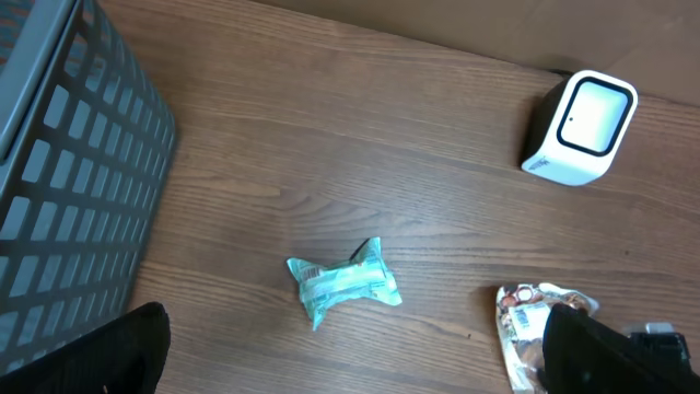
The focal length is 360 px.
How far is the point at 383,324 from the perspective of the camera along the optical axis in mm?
444

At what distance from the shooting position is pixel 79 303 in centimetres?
30.1

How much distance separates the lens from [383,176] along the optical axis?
473 millimetres

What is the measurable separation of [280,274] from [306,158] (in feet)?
0.501

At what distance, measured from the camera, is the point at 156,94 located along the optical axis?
1.221 feet

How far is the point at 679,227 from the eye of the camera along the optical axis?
19.47 inches

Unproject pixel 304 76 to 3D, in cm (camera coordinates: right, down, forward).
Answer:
(-6.6, -16.8, 48.7)

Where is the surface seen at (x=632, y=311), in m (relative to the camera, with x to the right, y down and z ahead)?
(0.376, 0.151, 0.471)

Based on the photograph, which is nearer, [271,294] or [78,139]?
[78,139]

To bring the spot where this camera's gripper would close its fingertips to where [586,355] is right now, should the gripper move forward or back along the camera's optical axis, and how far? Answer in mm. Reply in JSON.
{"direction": "back", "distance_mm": 20}

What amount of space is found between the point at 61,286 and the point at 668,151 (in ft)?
2.423

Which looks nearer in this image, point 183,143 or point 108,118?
point 108,118

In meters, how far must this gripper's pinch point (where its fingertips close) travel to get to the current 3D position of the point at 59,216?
0.260

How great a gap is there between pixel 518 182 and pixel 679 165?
24.8 cm

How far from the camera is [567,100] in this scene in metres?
0.424

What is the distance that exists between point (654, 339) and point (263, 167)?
0.463 meters

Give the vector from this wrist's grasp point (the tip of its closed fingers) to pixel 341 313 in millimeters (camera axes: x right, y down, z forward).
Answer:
(-12, 109, 347)

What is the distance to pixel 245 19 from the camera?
49.4 centimetres

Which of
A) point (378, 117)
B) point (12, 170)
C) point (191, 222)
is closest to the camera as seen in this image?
point (12, 170)

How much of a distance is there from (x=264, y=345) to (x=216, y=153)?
24.9cm

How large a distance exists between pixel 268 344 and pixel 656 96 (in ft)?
2.121

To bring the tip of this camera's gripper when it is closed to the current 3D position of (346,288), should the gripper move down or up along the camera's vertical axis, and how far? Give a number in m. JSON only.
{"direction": "down", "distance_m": 0.069}

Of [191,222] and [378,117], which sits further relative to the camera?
[378,117]

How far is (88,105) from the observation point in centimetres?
25.6

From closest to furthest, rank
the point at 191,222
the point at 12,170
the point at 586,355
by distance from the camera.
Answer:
the point at 586,355 → the point at 12,170 → the point at 191,222

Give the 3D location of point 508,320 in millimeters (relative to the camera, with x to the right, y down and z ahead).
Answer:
(184, 144, 418)

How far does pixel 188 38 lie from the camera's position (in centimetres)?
48.3
